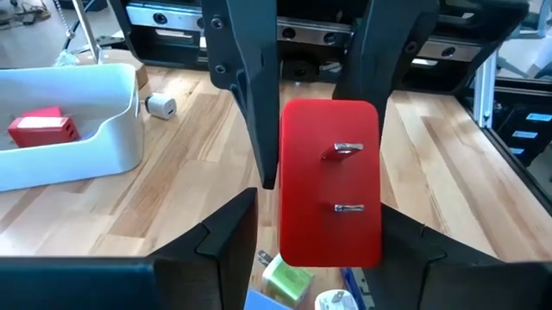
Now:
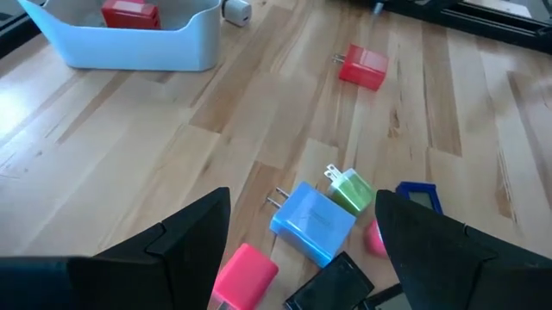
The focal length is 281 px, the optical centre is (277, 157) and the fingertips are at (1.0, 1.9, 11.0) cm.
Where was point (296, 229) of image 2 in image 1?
out of view
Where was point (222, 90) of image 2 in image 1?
[146, 189]
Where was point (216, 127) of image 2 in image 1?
[139, 232]
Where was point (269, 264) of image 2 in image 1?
out of view
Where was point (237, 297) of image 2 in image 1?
out of view
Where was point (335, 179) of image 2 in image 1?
[267, 267]
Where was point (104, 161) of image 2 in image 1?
out of view
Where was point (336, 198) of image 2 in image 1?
[272, 289]
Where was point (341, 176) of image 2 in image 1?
[272, 263]
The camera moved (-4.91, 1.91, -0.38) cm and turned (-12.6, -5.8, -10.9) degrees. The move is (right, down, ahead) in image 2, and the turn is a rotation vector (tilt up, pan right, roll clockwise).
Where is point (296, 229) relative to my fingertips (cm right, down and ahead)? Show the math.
Same point in image 1: out of view, so can't triangulate
Depth by eye ≈ 22.0 cm
Right of the camera = (x - centre x) * depth / focal length = (296 - 277) * 22.0 / 281 = 1.5 cm
Down from the camera = (y - centre y) * depth / focal length = (229 - 157) * 22.0 / 281 = 5.6 cm
From the fingertips = (right, down, depth) - fingertips = (1.5, 5.6, 22.0) - (1.0, 1.9, 11.0) = (0.5, 3.7, 11.0) cm
Would closing now pinch that exact spot? no
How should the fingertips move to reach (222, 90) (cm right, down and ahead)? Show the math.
Same point in image 1: (146, 189)
Lens distortion: small
With the camera's turn undone = (146, 189) rotated by (12.6, 5.8, 10.9) degrees = (180, 105)
Disparity in x = 180 - 222 = -42 px
Pixels from centre = 180 - 277 = -97 px
Depth = (focal length * move right - pixels from centre * move ahead) / disparity = (281 * (-4.91) - (-97) * (-0.38)) / (-42) = (-1379.71 - 36.86) / (-42) = -1416.57 / (-42) = 33.7 cm
Right of the camera = (x - centre x) * depth / focal length = (222 - 277) * 33.7 / 281 = -6.6 cm
Down from the camera = (y - centre y) * depth / focal length = (90 - 157) * 33.7 / 281 = -8.0 cm
From the fingertips = (right, down, depth) - fingertips = (-6.6, -8.0, 33.7) - (1.0, 1.9, 11.0) = (-7.6, -9.9, 22.7) cm
Would closing now pinch that exact spot? no
